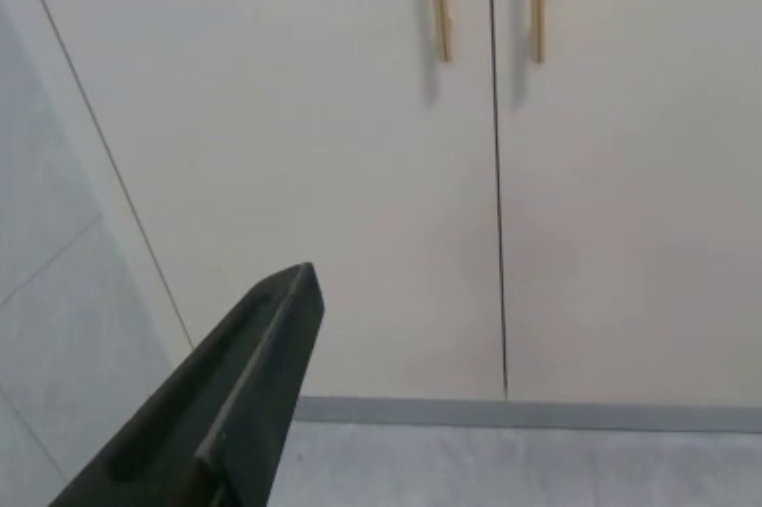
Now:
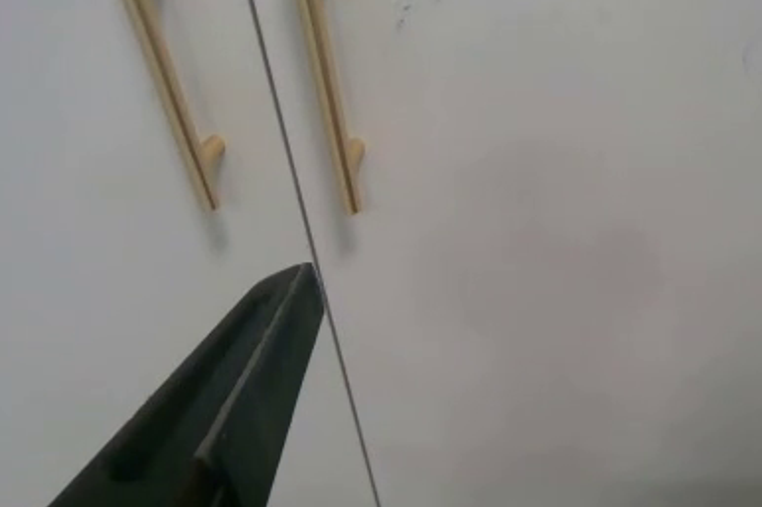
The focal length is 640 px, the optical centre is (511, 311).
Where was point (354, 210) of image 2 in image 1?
[538, 59]
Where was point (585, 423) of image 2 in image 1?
[659, 236]
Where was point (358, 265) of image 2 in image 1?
[527, 109]
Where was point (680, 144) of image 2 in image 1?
[737, 25]
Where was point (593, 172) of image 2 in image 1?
[684, 43]
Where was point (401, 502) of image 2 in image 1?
[518, 312]
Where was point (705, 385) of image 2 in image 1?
[742, 203]
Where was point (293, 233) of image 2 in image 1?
[489, 86]
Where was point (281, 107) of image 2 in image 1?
out of view
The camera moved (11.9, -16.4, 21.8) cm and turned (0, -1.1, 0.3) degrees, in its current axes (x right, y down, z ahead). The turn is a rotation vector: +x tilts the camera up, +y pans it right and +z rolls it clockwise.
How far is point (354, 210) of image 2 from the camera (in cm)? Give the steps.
Match in image 1: (538, 59)
Lens distortion: small
Corrected for the turn = (538, 59) rotated by (0, 1.1, -0.3) degrees = (549, 59)
Shift in x = 549 - 354 = 195 px
Pixels from centre = 549 - 511 = 38 px
Depth = (focal length · move right - pixels from centre · move ahead) / shift = (640 · 11.9 - 38 · 21.8) / 195 = (7616 - 828.4) / 195 = 6787.6 / 195 = 34.8 cm
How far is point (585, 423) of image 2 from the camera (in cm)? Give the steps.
Match in image 1: (659, 236)
Lens distortion: small
Corrected for the turn = (659, 236) rotated by (0, 1.1, -0.3) degrees = (672, 235)
Shift in y = 235 - 423 = -188 px
Pixels from centre = 235 - 311 = -76 px
Depth = (focal length · move down - pixels from centre · move ahead) / shift = (640 · (-16.4) - (-76) · 21.8) / (-188) = (-10496 - (-1656.8)) / (-188) = -8839.2 / (-188) = 47.0 cm
